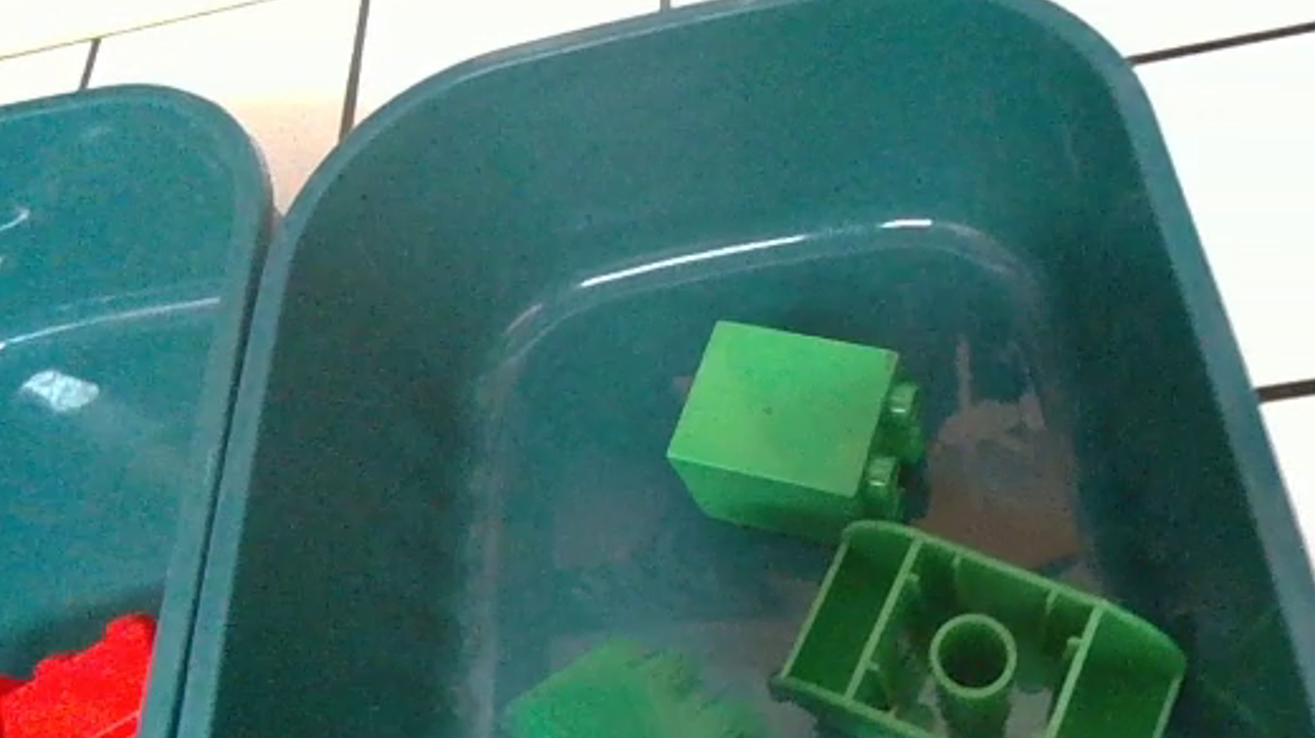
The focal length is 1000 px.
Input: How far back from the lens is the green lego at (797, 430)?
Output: 7.5 in
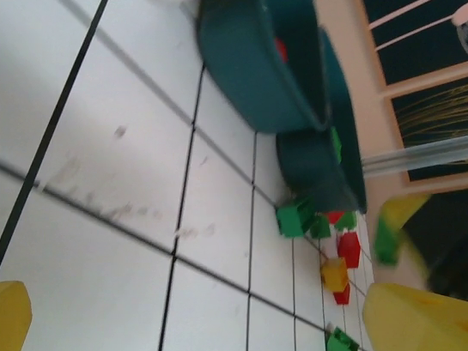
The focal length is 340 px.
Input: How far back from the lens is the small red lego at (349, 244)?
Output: 21.5 in
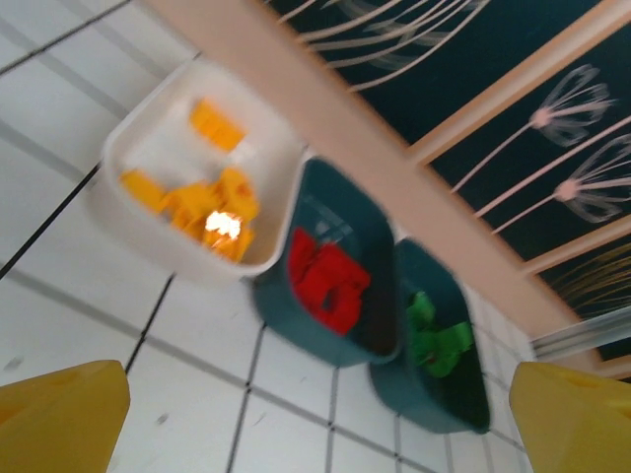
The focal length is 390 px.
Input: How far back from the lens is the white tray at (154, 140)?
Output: 15.7 in
